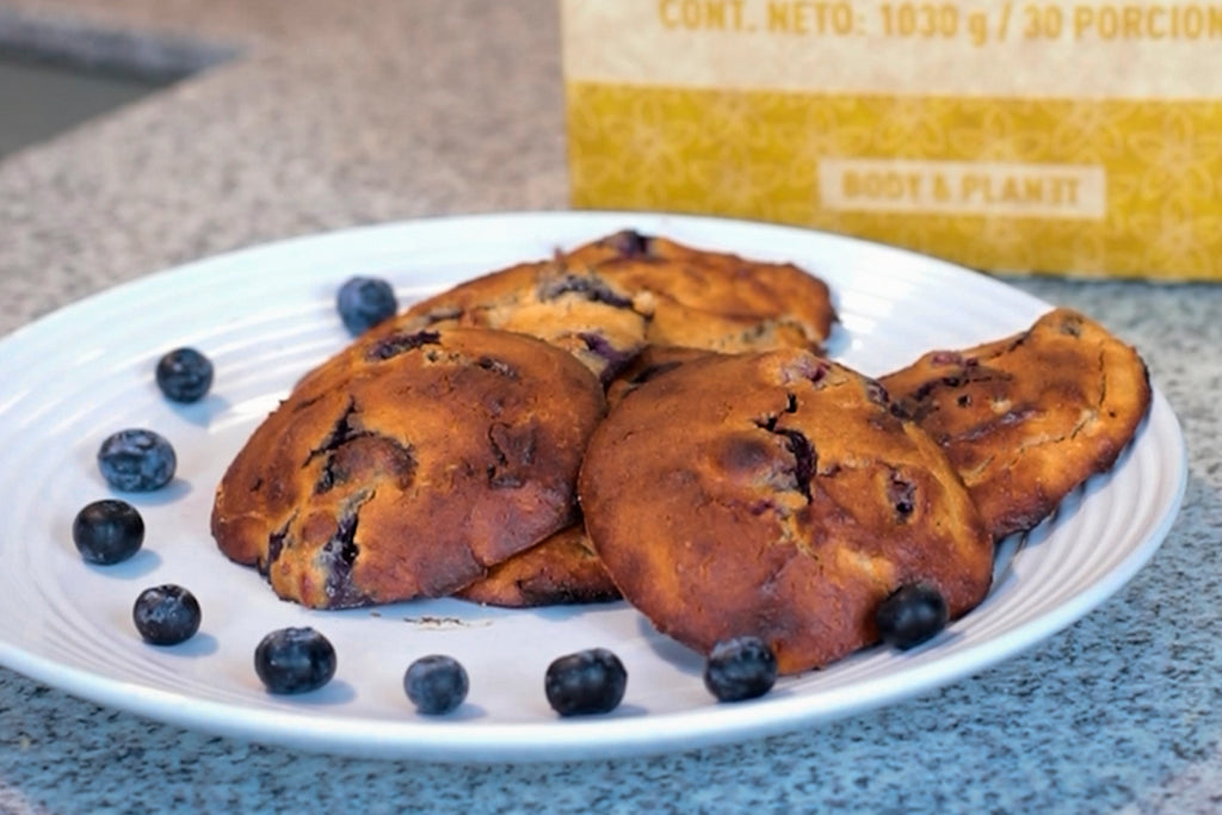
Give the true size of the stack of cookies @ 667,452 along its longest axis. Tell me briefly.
I'd guess 16.6 centimeters.
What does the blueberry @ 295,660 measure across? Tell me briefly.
The blueberry @ 295,660: about 1.4 centimeters.
